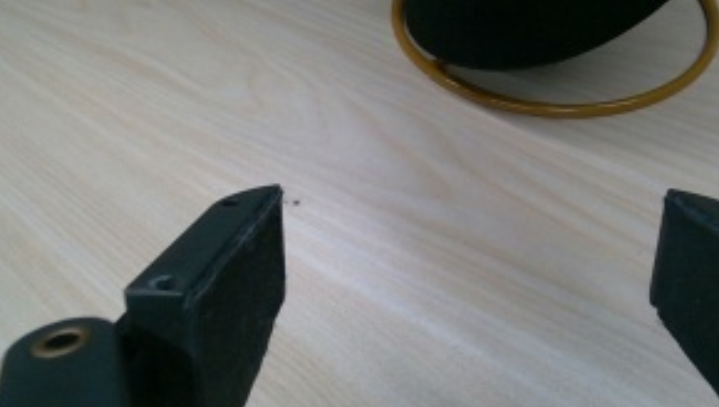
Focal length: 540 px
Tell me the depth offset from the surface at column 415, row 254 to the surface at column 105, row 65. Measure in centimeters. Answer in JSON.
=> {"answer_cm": 9.0}
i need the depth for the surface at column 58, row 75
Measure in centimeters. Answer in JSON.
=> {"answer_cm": 27.8}
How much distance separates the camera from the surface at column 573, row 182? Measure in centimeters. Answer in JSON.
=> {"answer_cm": 19.7}
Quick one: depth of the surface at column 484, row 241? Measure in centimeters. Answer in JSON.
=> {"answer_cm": 18.7}
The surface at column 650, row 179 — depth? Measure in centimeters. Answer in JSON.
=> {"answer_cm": 19.3}
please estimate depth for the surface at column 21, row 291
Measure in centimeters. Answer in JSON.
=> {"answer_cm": 20.1}
